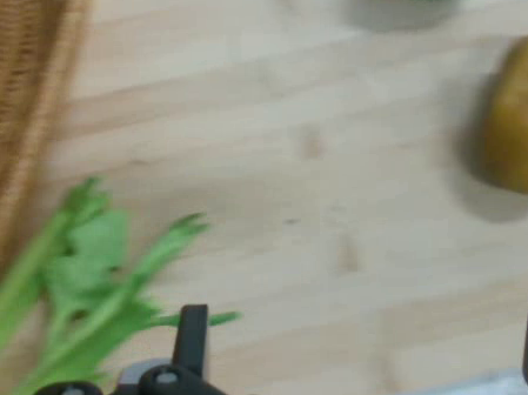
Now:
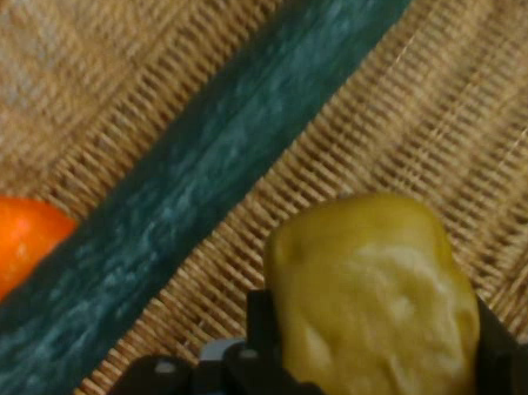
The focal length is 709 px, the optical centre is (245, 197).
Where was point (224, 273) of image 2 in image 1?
out of view
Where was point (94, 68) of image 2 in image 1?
out of view
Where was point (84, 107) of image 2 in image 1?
out of view
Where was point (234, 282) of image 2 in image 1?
out of view
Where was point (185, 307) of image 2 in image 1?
out of view
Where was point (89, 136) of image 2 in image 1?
out of view
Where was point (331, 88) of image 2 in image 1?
out of view
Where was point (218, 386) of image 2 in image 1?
on the gripper
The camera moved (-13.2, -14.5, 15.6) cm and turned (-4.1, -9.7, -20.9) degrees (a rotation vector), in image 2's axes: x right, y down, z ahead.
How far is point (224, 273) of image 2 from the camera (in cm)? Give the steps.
Match in image 1: out of view, so can't triangulate
Depth by eye ≈ 28.4 cm
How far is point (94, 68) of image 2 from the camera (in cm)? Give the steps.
Match in image 1: out of view, so can't triangulate
Depth by eye ≈ 29.8 cm
